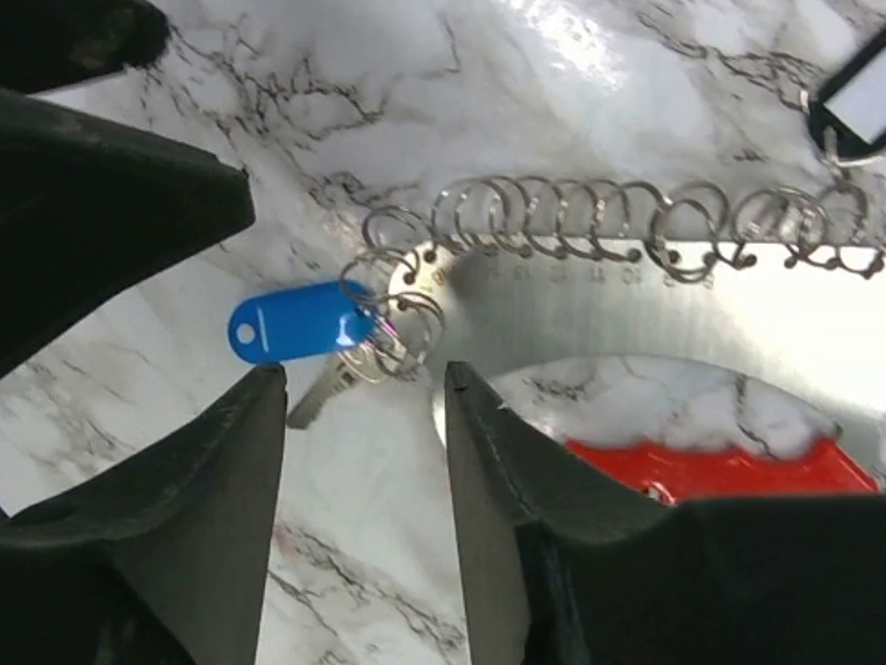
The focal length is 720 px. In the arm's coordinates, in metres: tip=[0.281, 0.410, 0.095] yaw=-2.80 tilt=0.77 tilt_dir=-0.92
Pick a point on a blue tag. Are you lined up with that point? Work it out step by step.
Blue tag: at (311, 320)
Where the gripper would land if lowered vertically: (441, 312)
Error right in the picture ≈ -0.039 m
Error up in the picture ≈ -0.003 m
Picture right, in the arm's axes = (cos(yaw), sin(yaw)) = (cos(-2.80), sin(-2.80)) = (-0.942, -0.335)
Picture up, in the arm's axes = (-sin(yaw), cos(yaw)) = (0.335, -0.942)
Move = error right * picture right + error up * picture up = -0.039 * (-0.942, -0.335) + (-0.003) * (0.335, -0.942) = (0.036, 0.016) m
Target = tip + move = (0.281, 0.410) + (0.036, 0.016) = (0.317, 0.426) m
Length of the move = sqrt(0.036^2 + 0.016^2) = 0.039 m
Lined up (within 0.02 m)? 0.039 >= 0.02, so no
